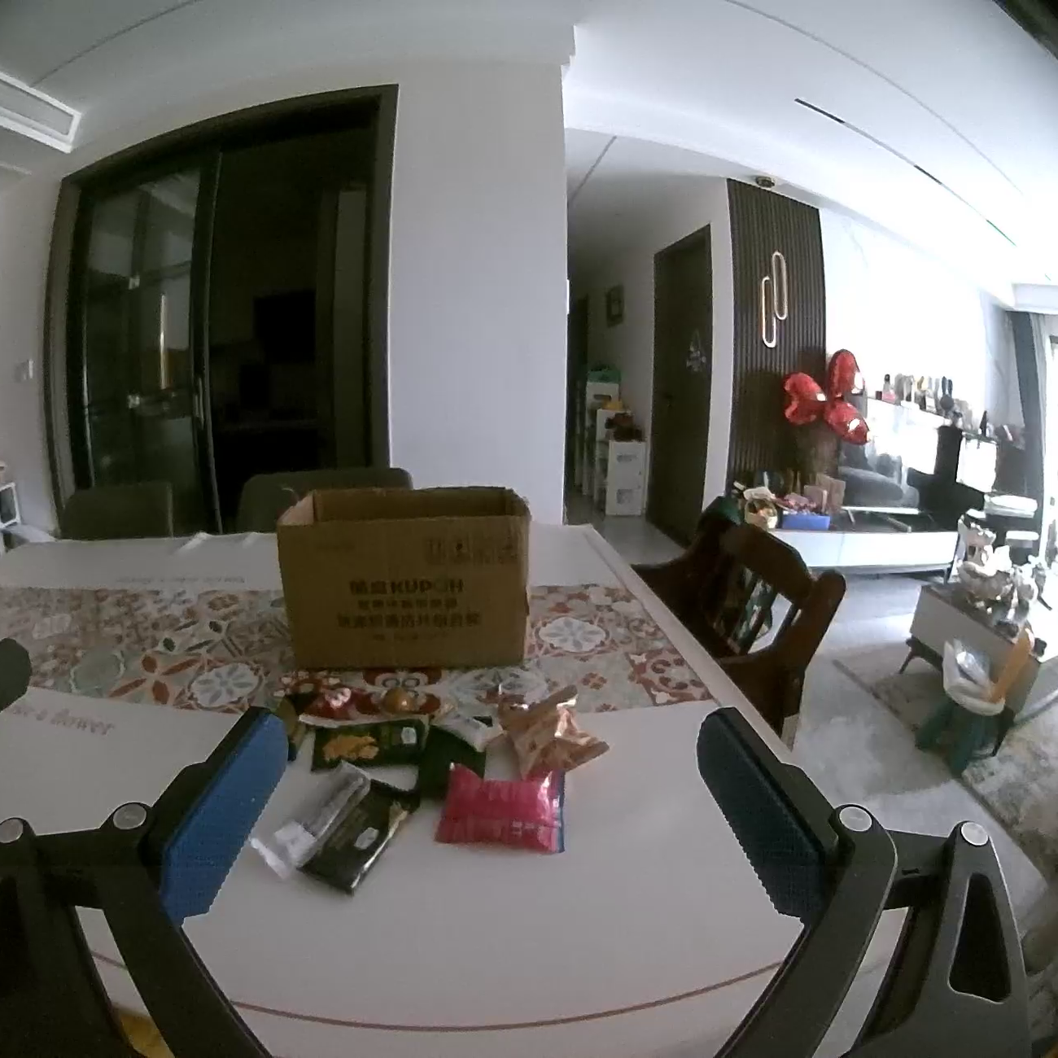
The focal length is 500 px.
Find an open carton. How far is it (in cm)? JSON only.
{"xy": [404, 599], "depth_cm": 45.2}
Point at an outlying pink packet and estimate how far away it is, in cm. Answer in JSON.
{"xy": [502, 810], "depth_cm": 28.6}
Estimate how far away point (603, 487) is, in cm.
391.2
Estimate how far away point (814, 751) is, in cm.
130.0
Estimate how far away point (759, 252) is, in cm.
211.5
